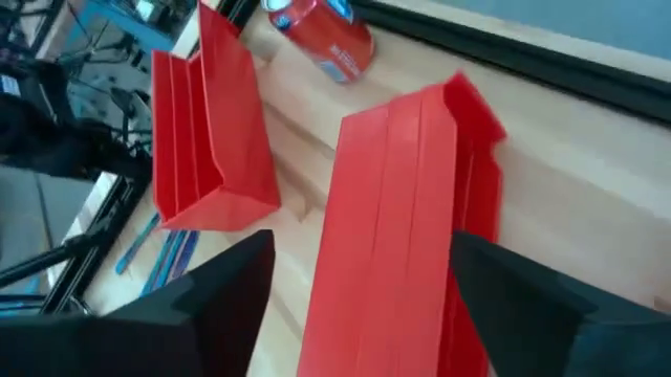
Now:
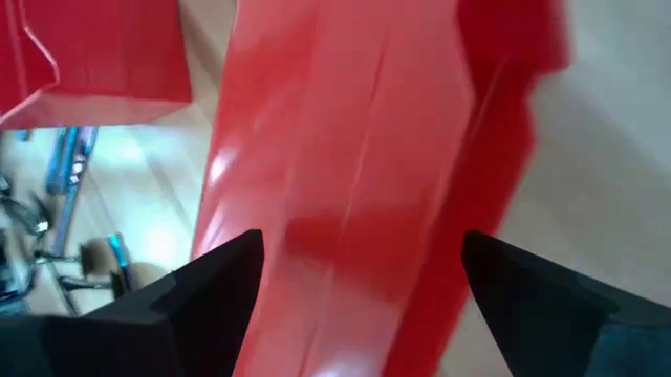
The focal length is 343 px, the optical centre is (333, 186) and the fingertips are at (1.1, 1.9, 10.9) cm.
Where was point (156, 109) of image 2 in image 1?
[261, 213]
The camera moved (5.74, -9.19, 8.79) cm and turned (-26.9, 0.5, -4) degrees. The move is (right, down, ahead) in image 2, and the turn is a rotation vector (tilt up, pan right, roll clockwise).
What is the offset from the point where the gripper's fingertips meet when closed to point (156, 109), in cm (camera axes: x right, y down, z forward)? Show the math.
In image 1: (261, 213)
Lens distortion: small
With the camera's turn undone = (261, 213) rotated by (26.9, -0.5, 4) degrees = (256, 39)
Shift in x = 256 - 156 = 100 px
Pixels from centre = 256 - 333 = -77 px
Depth = (focal length × move right - pixels from centre × move ahead) / shift = (343 × 5.74 - (-77) × 8.79) / 100 = (1968.82 - (-676.83)) / 100 = 2645.65 / 100 = 26.5 cm
Right of the camera = (x - centre x) × depth / focal length = (156 - 333) × 26.5 / 343 = -13.7 cm
Down from the camera = (y - centre y) × depth / focal length = (109 - 186) × 26.5 / 343 = -5.9 cm
Offset = (right, down, depth) - fingertips = (-13.7, -5.9, 26.5) - (1.1, 1.9, 10.9) = (-14.8, -7.8, 15.6) cm
Would the fingertips close on that exact spot? no
